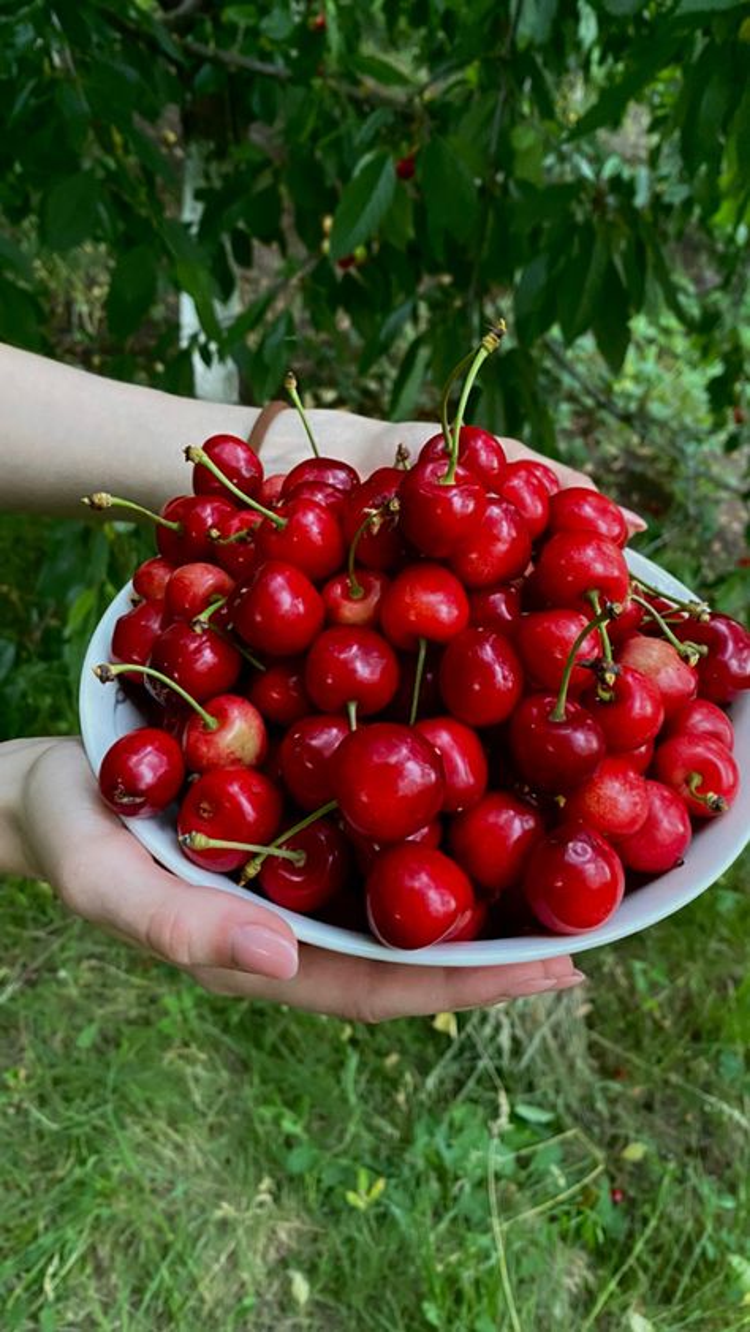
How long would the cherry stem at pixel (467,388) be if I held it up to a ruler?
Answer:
Maybe 1.6 inches.
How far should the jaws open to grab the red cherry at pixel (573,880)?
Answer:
1.0 inches or so.
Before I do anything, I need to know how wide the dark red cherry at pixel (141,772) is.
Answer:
roughly 0.9 inches
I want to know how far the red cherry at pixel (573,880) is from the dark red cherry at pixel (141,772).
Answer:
They're about 4.1 inches apart.
